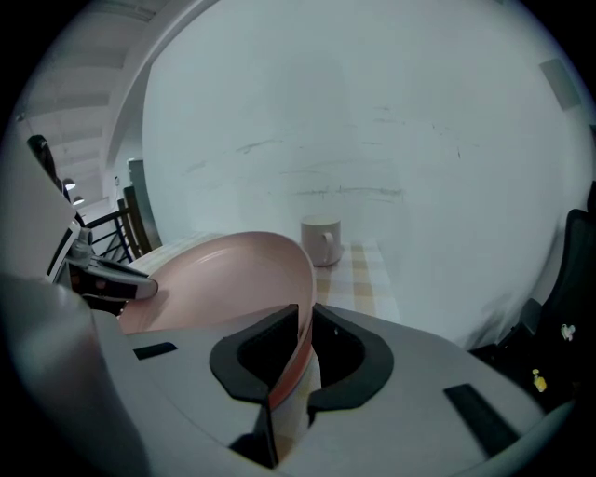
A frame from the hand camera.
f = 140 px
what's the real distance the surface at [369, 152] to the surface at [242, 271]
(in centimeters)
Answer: 36.0
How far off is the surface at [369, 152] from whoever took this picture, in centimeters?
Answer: 28.6
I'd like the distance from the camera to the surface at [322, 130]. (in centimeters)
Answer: 29.8
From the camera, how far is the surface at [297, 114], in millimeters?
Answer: 296
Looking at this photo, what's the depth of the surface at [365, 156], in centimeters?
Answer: 29.3
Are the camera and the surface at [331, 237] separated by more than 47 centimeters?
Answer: no
